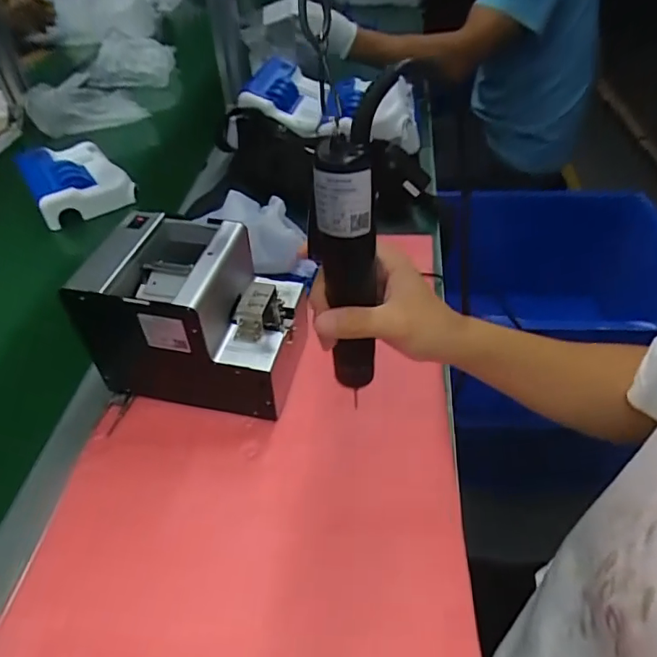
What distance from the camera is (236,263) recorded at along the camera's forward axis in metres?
0.492

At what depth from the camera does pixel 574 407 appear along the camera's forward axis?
16.52 inches

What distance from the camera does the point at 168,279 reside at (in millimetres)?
454

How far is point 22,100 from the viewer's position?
2.949 feet

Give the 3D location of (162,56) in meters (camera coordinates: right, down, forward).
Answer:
(-0.330, -0.541, 0.997)

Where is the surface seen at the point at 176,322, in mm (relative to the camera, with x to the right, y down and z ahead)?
(-124, -5, 410)

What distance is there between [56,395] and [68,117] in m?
0.537

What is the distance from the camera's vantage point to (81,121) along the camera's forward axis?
35.93 inches

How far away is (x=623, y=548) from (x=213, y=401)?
35.4cm

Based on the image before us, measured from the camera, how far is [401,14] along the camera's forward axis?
1.263 m

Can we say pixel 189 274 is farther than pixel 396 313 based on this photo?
Yes

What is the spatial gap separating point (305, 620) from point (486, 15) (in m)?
1.018

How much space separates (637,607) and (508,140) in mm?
1053

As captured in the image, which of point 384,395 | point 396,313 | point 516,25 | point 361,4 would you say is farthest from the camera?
point 361,4

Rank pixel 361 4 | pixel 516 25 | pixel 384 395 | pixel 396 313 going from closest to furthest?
pixel 396 313
pixel 384 395
pixel 516 25
pixel 361 4

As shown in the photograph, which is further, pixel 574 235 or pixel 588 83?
pixel 574 235

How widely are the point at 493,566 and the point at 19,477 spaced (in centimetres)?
61.0

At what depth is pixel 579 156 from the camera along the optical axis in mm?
1228

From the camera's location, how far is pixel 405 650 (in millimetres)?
367

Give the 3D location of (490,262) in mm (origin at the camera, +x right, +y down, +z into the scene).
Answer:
(371, -152, 1150)

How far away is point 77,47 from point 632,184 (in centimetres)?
148.9

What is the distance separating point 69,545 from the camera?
412 millimetres

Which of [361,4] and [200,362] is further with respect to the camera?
[361,4]
